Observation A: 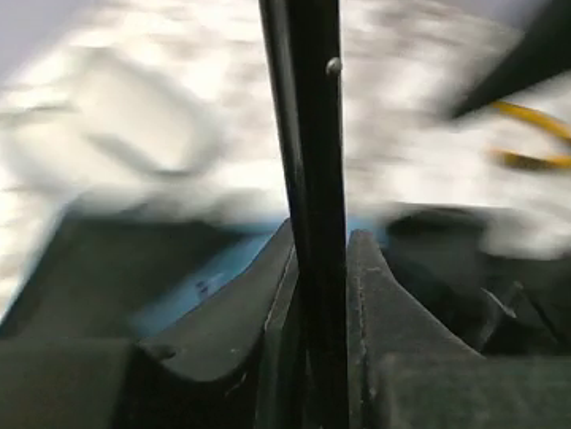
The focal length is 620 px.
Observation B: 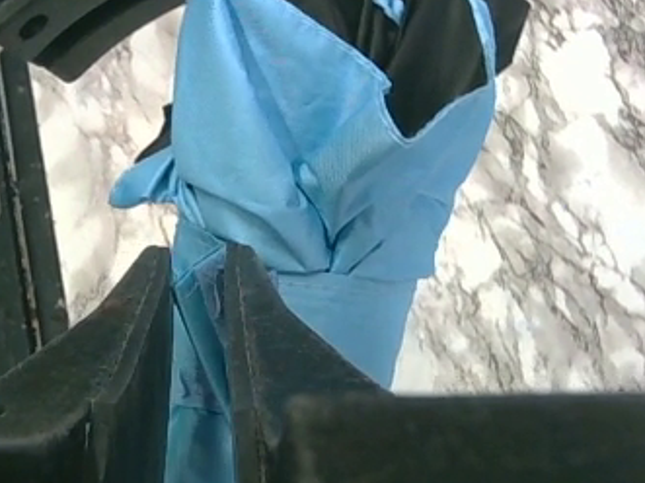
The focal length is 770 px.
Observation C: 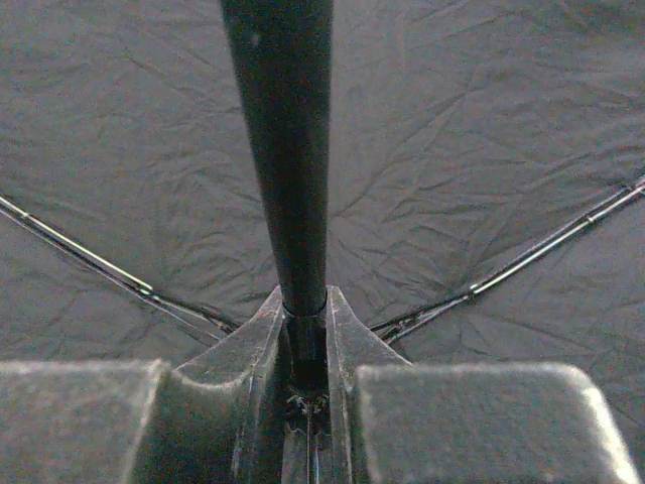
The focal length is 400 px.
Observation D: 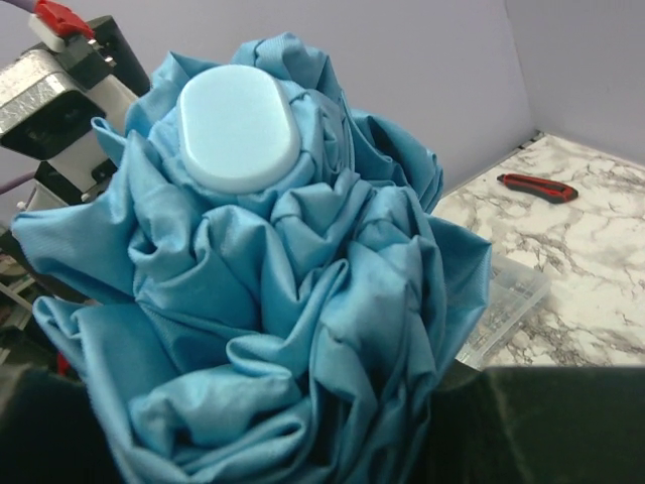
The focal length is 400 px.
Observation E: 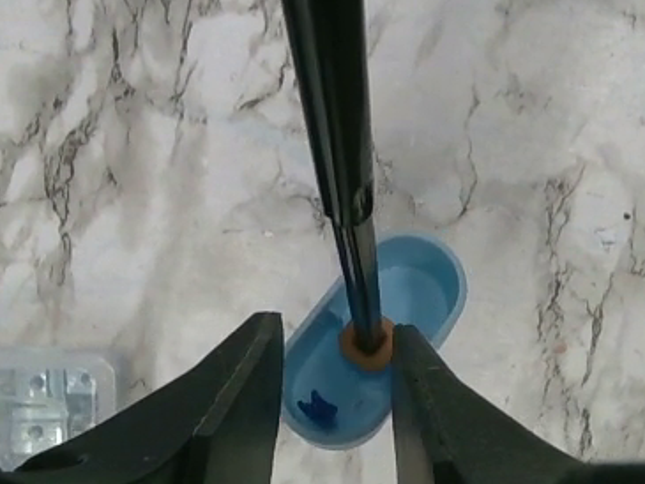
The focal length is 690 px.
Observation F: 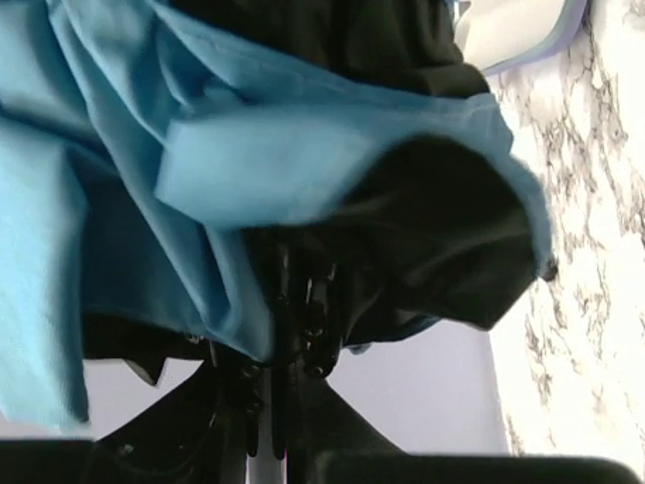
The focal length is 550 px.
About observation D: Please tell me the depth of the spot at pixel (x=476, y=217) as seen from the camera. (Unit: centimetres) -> approx. 77.4 cm
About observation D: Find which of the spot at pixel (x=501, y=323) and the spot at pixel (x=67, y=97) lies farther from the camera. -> the spot at pixel (x=501, y=323)
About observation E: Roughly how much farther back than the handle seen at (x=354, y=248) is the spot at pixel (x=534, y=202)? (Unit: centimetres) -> approx. 16.8 cm
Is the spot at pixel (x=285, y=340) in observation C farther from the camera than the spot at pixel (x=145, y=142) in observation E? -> no
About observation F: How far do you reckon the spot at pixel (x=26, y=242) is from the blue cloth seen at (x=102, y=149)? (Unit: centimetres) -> approx. 1.6 cm
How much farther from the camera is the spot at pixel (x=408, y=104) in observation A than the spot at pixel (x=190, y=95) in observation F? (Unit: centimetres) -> 58.1 cm
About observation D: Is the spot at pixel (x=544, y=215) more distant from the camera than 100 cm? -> no
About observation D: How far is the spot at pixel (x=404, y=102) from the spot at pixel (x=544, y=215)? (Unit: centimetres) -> approx. 34.8 cm
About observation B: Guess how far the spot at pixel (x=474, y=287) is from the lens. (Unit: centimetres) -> approx. 47.1 cm
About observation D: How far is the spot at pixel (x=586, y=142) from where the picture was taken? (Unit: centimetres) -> approx. 76.6 cm
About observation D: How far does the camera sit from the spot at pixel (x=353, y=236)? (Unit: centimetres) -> approx. 7.8 cm
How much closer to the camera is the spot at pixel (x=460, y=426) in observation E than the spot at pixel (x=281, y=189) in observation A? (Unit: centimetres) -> 52.2 cm
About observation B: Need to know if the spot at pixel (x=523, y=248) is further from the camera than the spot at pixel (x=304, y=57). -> yes
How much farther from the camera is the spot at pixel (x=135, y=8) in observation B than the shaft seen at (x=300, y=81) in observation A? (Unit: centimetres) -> 10.8 cm
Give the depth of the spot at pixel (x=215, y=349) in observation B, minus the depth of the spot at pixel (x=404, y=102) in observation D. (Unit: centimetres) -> -65.3 cm
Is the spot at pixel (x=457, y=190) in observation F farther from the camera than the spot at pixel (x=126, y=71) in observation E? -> no
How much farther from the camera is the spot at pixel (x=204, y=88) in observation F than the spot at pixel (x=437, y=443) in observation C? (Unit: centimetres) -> 4.8 cm
